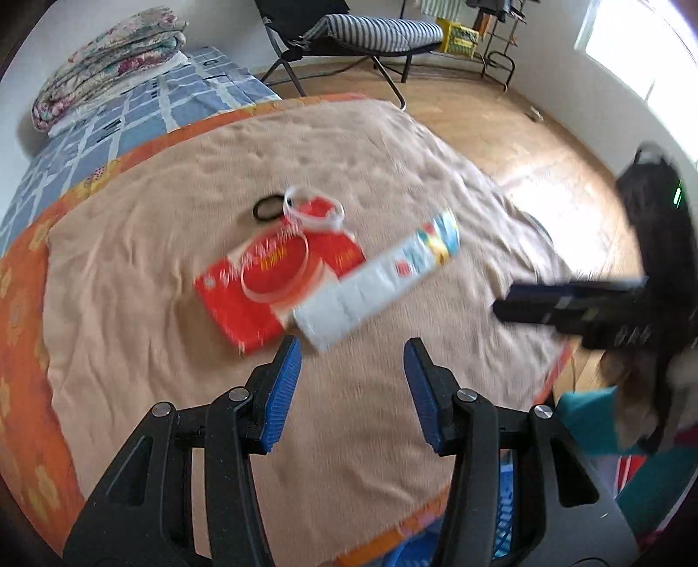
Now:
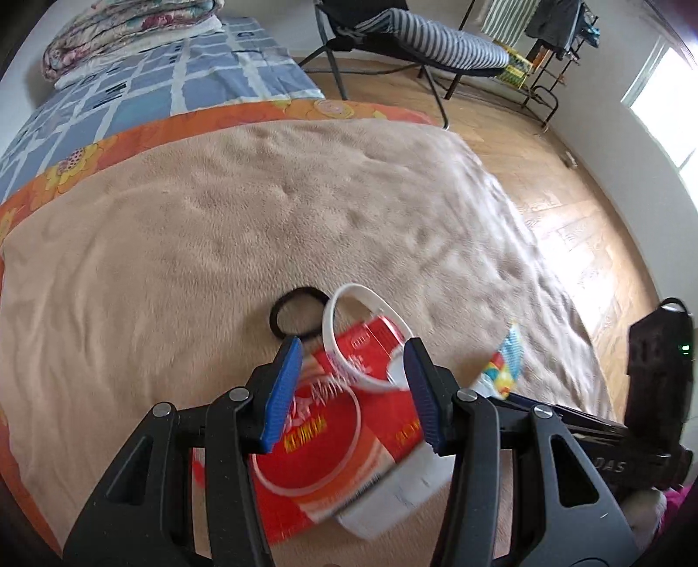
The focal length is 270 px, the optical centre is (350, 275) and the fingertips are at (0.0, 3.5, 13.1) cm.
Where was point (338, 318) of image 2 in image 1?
[290, 200]
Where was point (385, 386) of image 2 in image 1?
[324, 224]
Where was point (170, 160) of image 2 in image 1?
[180, 152]
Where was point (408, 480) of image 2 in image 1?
[348, 287]
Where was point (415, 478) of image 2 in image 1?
[354, 287]
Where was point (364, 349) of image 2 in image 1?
[308, 211]
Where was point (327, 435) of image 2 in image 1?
[287, 259]
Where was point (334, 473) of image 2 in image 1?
[293, 284]
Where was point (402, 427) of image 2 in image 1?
[339, 253]
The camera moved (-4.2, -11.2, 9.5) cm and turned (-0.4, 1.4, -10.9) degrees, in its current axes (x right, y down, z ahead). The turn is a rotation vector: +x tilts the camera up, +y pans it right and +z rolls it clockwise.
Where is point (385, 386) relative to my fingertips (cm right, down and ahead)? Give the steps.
In image 1: (324, 224)
Lens distortion: small
Without the rotation = (324, 224) rotated by (0.4, -1.4, 10.9) degrees = (328, 217)
Parallax in y = 217 - 386 = -169 px
Pixels from centre = 217 - 275 = -58 px
Depth = (focal length · move down - pixels from centre · move ahead) / parallax = (270 · (-11.2) - (-58) · 9.5) / (-169) = (-3024 - (-551)) / (-169) = -2473 / (-169) = 14.6 cm
Right of the camera ≈ 2.0 cm
Down from the camera ≈ 6.4 cm
Offset = (right, down, depth) - fingertips = (2.0, 6.4, 14.6) - (0.0, 3.5, 13.1) = (2.0, 2.9, 1.5) cm
Would the fingertips close on that exact spot? no
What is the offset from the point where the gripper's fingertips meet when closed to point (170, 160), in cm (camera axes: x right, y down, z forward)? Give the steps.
In image 1: (180, 152)
Lens distortion: too large to triangulate
Depth by eye ≈ 19.8 cm
Right of the camera ≈ -17.3 cm
Down from the camera ≈ -11.1 cm
Offset = (right, down, depth) - fingertips = (-17.3, -11.1, 19.8) - (0.0, 3.5, 13.1) = (-17.3, -14.6, 6.7) cm
Would the fingertips close on that exact spot? no
